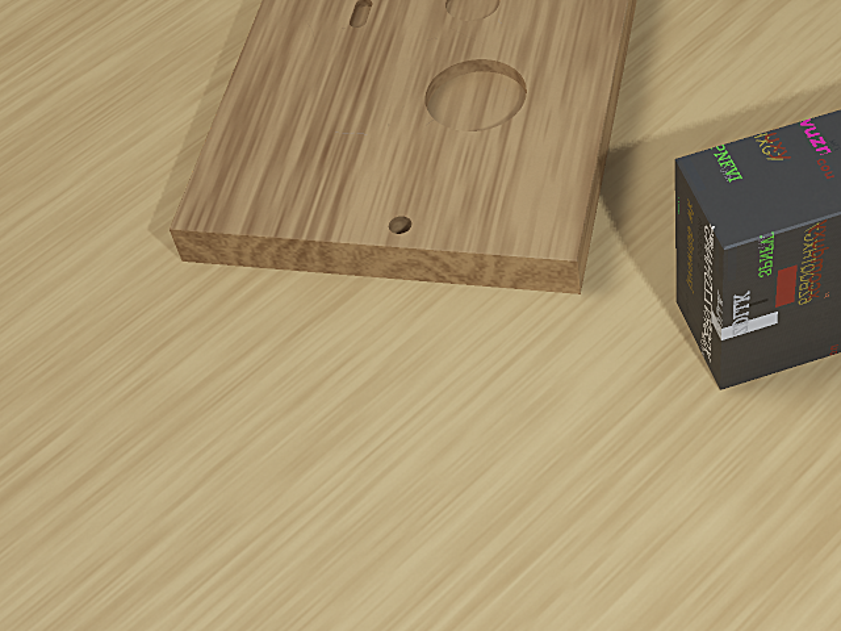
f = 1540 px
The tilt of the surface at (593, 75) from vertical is 90 degrees.
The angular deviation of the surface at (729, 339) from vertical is 0 degrees.
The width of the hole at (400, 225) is 1.1 cm.
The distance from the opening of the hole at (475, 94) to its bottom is 0.8 cm.
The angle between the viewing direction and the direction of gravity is 39 degrees.
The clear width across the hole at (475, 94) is 4.9 cm.
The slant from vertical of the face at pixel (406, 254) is 1 degree.
